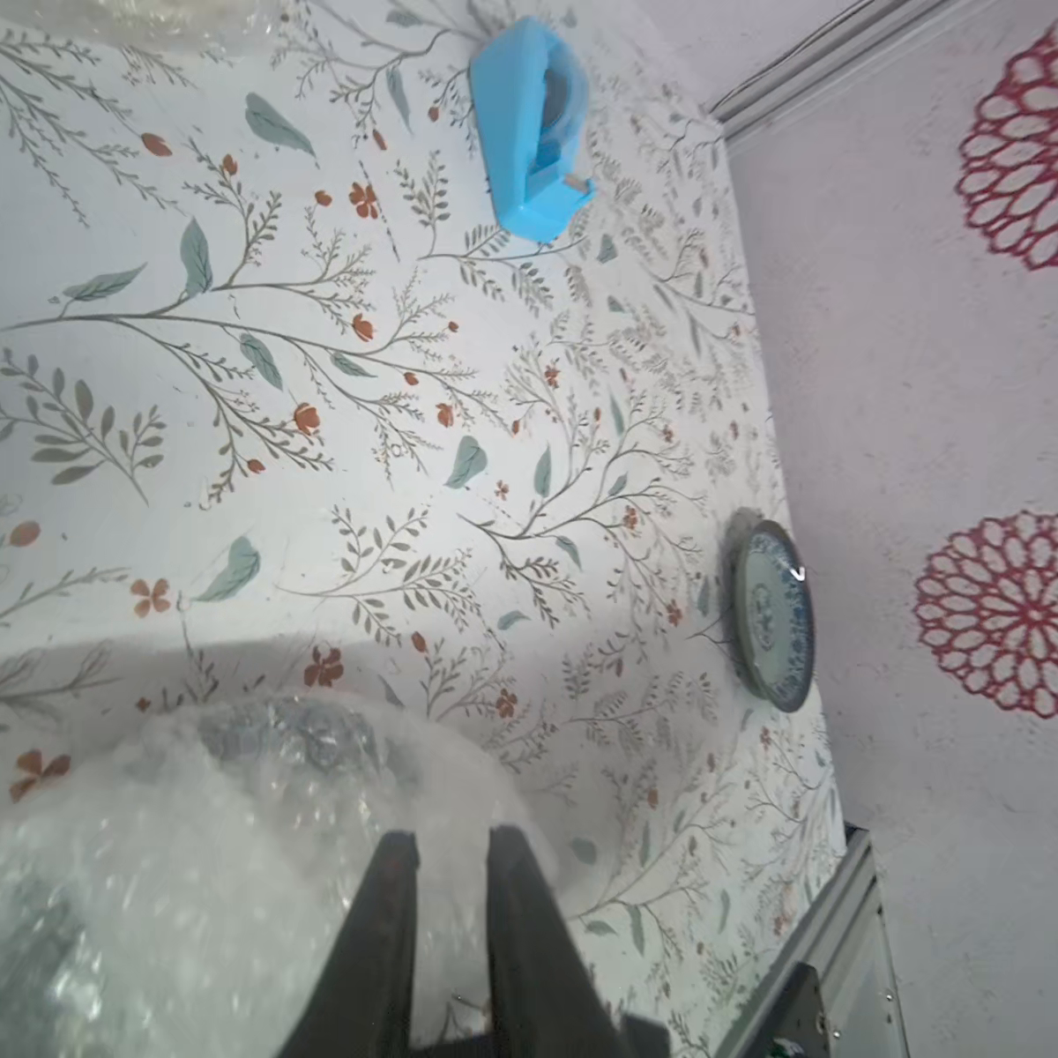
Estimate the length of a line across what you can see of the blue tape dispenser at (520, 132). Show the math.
Actual size ~ 5.8 cm
Edges: (480, 139), (582, 122)
Size in the image = sqrt((582 - 480)**2 + (139 - 122)**2) = 103 px
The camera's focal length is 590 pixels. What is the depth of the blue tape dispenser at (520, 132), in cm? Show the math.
Distance = focal length * actual size / size in the image = 590 * 5.8 / 103 = 33.2 cm
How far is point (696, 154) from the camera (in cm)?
52.3
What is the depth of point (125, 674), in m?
0.182
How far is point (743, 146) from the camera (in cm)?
67.0
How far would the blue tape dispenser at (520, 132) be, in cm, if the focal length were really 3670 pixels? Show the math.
Distance = focal length * actual size / size in the image = 3670 * 5.8 / 103 = 206.7 cm
